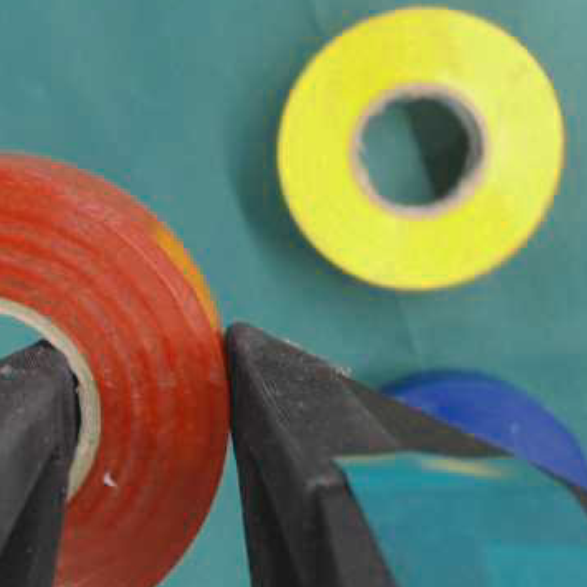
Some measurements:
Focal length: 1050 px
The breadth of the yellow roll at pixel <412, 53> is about 75 mm.
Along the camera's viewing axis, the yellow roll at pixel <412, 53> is 283 mm out.
